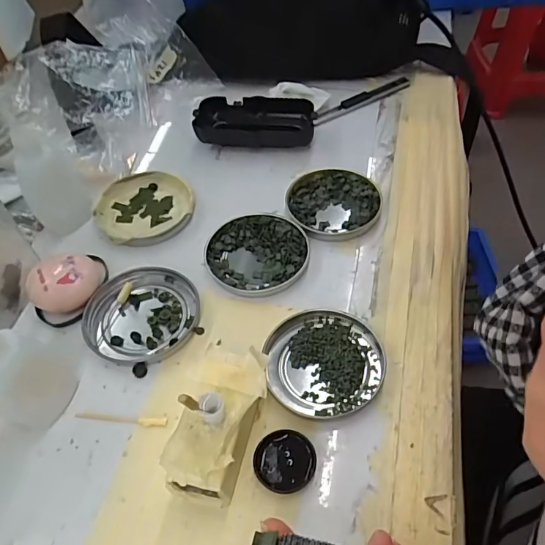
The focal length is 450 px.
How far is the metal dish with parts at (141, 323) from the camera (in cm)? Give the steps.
Opposite edges: (82, 317), (200, 317)
Physical size ≈ 8.4 cm
Apparent size = 200 − 82 = 118 px
Distance from the camera = focal length × physical size / apparent size = 450 × 8.4 / 118 = 32.0 cm
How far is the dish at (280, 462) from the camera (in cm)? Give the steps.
Opposite edges: (284, 429), (284, 494)
Physical size ≈ 3.8 cm
Apparent size = 494 − 429 = 65 px
Distance from the camera = focal length × physical size / apparent size = 450 × 3.8 / 65 = 26.3 cm
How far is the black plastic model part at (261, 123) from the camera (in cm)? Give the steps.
Opposite edges: (191, 123), (314, 123)
Physical size ≈ 11.6 cm
Apparent size = 314 − 191 = 123 px
Distance from the camera = focal length × physical size / apparent size = 450 × 11.6 / 123 = 42.4 cm
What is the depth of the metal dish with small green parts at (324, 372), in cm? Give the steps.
Opposite edges: (265, 367), (385, 366)
Physical size ≈ 8.0 cm
Apparent size = √((385 − 265)² + (367 − 366)²) = 120 px
Distance from the camera = focal length × physical size / apparent size = 450 × 8.0 / 120 = 30.0 cm
